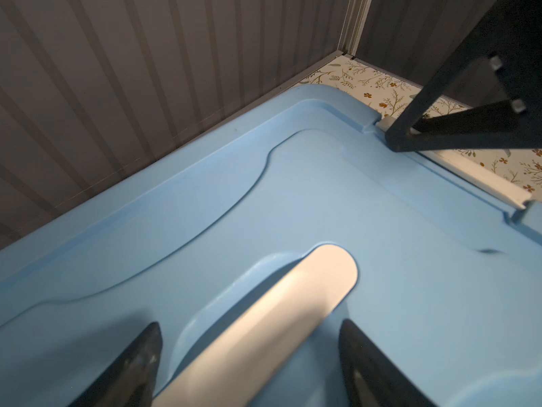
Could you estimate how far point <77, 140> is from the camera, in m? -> 0.30
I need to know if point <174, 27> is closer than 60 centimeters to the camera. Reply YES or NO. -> YES.
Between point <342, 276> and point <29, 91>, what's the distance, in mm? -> 365
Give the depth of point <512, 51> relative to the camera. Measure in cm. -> 11
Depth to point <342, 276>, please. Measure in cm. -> 11
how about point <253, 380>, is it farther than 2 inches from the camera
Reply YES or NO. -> YES.
